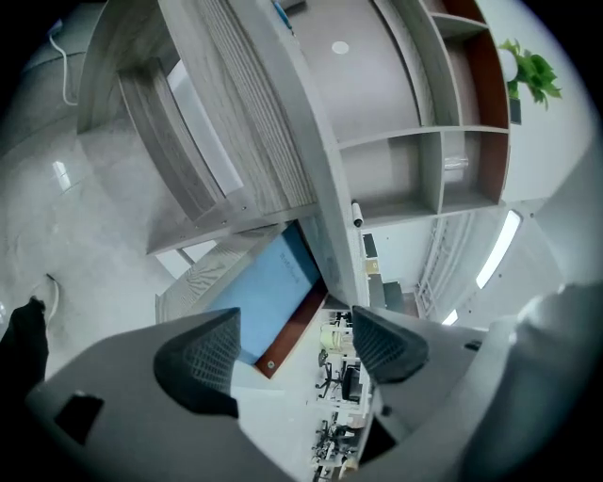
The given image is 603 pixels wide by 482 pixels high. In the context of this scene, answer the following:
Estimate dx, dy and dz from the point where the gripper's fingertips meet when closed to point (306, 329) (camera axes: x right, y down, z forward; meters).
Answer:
(0.004, 0.103, 0.116)

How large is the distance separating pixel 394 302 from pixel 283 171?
106.13 inches

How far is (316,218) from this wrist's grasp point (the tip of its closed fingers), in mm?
84

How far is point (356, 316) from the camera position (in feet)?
0.257

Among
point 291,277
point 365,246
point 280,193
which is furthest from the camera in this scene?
point 365,246

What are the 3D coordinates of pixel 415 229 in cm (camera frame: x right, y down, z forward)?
(306.1, -30.0, 312.3)

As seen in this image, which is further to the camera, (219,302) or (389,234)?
(389,234)

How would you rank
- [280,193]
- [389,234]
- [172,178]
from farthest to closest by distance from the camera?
[389,234]
[172,178]
[280,193]

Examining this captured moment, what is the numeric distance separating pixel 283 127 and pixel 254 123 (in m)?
0.023

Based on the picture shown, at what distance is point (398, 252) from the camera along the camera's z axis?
367.6 cm

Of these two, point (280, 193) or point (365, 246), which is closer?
point (280, 193)

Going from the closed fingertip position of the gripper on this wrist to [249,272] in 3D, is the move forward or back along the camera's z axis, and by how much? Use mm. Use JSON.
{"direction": "forward", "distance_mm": 69}

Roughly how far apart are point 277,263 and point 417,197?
553 millimetres

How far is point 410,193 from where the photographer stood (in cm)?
43.7

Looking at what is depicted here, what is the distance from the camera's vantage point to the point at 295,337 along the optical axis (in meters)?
0.216

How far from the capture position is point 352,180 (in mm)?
471

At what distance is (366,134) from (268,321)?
1.829 feet

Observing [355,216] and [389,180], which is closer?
[355,216]

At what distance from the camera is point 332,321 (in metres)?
2.629

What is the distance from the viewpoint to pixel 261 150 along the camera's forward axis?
0.322 ft

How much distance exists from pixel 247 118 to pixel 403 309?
274.2cm

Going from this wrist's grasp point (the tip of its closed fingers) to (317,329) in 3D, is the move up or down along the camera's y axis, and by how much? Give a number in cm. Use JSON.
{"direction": "down", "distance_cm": 131.2}

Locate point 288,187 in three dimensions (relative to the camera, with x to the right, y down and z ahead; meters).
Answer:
(-0.009, -0.045, 0.116)

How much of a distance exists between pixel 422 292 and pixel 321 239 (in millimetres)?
5909

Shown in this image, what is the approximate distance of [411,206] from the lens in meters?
0.410

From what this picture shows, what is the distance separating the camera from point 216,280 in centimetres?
10.4

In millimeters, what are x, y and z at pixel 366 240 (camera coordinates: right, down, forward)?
(1590, -1, 3221)
